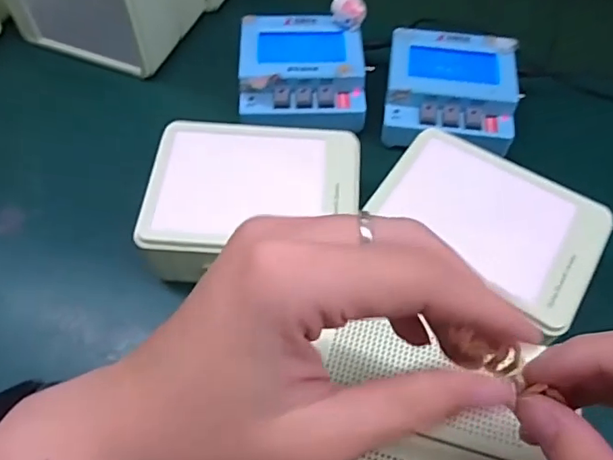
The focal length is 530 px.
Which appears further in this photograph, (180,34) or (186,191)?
(180,34)

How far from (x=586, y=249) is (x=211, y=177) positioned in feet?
0.809

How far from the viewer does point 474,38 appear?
44.1 centimetres

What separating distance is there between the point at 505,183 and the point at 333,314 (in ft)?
0.851

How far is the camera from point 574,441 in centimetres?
15.7

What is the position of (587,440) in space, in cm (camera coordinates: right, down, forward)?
(8.3, 6.2, 15.6)

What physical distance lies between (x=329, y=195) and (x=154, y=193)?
0.116 metres

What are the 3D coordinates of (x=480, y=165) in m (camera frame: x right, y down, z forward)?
(0.119, -0.044, 0.361)

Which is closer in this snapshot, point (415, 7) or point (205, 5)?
point (205, 5)

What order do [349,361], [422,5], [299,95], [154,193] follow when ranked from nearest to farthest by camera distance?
[349,361] < [154,193] < [299,95] < [422,5]

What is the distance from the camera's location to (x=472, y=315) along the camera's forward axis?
0.141m

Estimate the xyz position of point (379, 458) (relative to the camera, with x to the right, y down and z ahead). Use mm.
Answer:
(30, 93, 218)

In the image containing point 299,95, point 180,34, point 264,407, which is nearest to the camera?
point 264,407

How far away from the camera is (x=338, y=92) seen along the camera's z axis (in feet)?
1.408

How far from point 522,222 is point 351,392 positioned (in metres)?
0.236

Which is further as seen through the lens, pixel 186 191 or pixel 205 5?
pixel 205 5

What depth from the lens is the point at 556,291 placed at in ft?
1.018

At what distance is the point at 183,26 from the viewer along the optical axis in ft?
1.645

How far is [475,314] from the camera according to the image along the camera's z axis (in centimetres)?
14.1

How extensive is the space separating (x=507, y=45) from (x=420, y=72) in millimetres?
83

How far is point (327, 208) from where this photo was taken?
1.131 feet

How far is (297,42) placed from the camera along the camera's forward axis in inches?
17.52

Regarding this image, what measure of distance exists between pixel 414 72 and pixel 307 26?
104mm
